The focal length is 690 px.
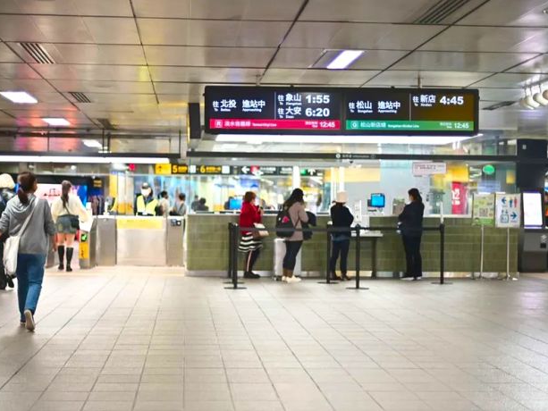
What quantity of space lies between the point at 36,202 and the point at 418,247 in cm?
749

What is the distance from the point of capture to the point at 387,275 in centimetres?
1318

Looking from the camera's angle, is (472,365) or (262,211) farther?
(262,211)

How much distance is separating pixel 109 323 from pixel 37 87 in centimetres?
528

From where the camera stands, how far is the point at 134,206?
19.2 meters

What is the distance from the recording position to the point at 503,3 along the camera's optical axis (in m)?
6.70

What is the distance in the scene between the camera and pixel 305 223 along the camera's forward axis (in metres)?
11.9

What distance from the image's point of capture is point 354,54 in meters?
8.98

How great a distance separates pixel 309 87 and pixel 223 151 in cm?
395

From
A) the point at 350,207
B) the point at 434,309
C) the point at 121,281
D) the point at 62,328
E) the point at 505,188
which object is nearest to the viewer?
the point at 62,328

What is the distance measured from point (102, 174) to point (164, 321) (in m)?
14.2

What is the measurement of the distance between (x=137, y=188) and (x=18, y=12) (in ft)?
44.9

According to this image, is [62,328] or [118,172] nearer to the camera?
[62,328]

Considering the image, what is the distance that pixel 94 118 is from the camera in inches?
591

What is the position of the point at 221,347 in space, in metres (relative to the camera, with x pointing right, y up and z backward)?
(-0.50, -1.33, -6.47)

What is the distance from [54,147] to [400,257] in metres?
9.35

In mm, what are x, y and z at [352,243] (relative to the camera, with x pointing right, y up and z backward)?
(1494, -722, -13148)

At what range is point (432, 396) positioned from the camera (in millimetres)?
4920

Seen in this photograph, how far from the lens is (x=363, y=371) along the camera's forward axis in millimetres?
5640

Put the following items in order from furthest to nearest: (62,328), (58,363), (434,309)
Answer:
(434,309) → (62,328) → (58,363)

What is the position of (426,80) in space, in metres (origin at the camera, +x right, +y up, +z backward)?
(2.35, 1.91, -10.64)

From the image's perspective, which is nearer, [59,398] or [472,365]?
[59,398]

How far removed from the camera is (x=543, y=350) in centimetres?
657
